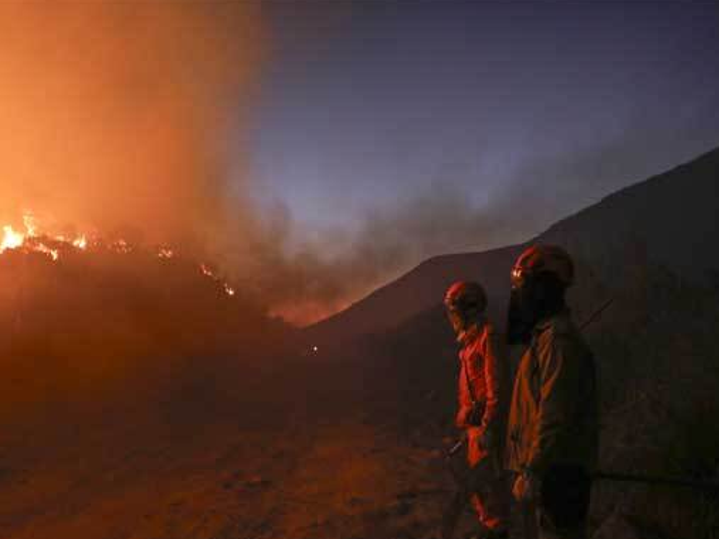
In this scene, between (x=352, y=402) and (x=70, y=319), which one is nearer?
(x=352, y=402)

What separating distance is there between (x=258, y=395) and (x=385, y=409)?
16.6ft

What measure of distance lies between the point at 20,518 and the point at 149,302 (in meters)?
19.2

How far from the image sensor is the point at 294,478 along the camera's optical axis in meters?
7.87

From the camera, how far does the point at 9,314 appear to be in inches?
724

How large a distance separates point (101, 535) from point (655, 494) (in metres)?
6.28

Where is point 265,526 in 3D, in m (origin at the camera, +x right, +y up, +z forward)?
(-1.17, -3.18, 5.92)

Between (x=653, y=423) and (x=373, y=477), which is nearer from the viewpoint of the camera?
(x=653, y=423)

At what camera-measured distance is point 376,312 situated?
6279cm

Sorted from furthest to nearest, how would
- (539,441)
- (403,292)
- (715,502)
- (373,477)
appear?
(403,292) → (373,477) → (715,502) → (539,441)

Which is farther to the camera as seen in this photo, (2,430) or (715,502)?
(2,430)

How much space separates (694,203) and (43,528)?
43.9 metres

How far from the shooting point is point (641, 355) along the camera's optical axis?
8317 millimetres

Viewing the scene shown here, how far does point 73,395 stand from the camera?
14.7 metres

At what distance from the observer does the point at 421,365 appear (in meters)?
20.2

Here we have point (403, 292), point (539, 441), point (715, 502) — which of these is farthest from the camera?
point (403, 292)

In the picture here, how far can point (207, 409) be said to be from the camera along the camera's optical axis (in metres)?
14.5

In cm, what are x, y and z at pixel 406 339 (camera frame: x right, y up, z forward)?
(224, -351, 2459)

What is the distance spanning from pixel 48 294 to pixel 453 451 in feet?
72.4

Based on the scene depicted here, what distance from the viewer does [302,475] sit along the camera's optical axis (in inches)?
315

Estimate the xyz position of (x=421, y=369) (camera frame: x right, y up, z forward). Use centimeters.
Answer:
(238, -396, 1952)

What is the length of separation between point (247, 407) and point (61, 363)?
7873mm

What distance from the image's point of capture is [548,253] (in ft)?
10.1
